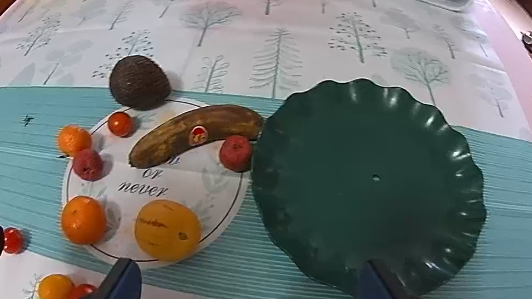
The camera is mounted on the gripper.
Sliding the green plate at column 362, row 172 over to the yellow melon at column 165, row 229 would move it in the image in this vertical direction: down.
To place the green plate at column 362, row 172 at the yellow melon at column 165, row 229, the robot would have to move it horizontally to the left in the image.
